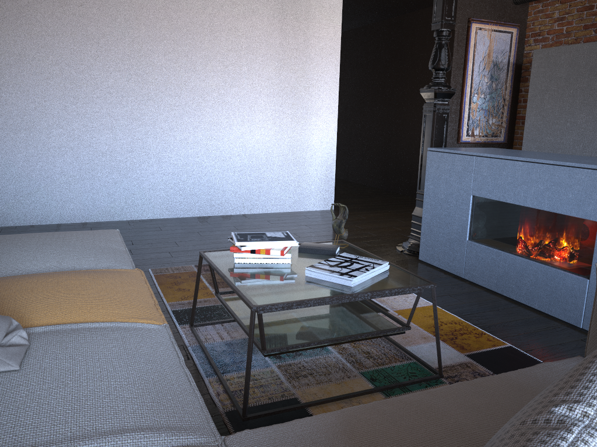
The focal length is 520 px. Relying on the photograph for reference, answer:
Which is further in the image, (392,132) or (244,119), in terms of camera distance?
(392,132)

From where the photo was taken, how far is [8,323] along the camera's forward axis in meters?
1.35

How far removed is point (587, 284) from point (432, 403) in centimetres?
179

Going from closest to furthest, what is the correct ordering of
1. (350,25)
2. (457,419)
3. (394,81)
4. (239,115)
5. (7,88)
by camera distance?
1. (457,419)
2. (7,88)
3. (239,115)
4. (394,81)
5. (350,25)

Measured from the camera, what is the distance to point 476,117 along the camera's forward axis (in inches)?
252

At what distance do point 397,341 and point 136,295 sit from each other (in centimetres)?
122

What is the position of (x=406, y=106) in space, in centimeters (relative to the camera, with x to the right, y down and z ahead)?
(147, -164, 704)

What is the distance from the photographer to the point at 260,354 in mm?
2266

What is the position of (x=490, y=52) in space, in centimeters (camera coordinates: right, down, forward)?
(232, -212, 628)

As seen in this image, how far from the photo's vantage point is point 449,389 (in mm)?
1305

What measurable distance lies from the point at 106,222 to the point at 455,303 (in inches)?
132

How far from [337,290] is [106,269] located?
3.28ft

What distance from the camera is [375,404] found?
4.04 feet

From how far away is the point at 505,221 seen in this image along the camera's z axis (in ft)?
10.1

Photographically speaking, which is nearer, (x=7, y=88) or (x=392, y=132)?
(x=7, y=88)

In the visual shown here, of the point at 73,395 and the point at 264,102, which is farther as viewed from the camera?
the point at 264,102

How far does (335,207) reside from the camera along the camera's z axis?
19.8ft

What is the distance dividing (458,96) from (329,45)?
1836 millimetres

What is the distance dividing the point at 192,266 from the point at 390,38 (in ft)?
17.0

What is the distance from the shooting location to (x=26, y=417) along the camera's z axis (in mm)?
1053

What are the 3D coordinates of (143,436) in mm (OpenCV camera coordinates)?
(-313, 423, 1044)

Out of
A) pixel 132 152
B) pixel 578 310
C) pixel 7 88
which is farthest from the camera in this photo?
pixel 132 152

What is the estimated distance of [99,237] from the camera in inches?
109
